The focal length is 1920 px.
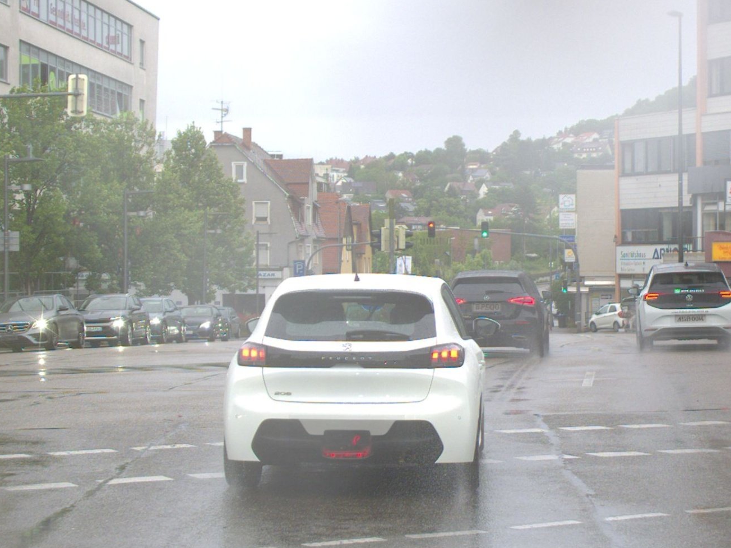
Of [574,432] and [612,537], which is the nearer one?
[612,537]

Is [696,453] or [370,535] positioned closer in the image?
[370,535]

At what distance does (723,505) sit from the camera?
489 inches

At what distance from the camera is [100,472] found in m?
13.9

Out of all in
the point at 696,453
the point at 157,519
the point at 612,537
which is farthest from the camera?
the point at 696,453

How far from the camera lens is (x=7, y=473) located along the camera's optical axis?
1357cm

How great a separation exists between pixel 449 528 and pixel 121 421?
7.91m

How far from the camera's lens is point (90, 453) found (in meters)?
15.4

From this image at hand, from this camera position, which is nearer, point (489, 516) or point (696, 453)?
point (489, 516)

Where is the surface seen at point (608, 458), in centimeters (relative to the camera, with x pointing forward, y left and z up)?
(1515, -192, -145)

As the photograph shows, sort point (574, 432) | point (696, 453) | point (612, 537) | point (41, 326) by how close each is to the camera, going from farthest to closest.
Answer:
point (41, 326), point (574, 432), point (696, 453), point (612, 537)

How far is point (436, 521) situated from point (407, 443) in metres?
0.50

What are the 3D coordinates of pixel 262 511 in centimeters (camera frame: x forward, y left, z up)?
(1164, 62, -143)

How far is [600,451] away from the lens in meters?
15.9

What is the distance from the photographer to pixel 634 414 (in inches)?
757

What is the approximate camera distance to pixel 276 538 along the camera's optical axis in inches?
459

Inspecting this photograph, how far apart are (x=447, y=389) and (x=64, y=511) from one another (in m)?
2.46

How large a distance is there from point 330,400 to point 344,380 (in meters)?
0.17

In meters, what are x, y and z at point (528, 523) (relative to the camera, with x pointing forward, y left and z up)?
(11.38, -0.97, -1.47)

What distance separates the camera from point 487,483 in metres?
11.8

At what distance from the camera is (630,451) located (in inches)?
619

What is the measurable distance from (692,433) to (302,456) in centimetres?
638

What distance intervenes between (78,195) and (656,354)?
49572mm
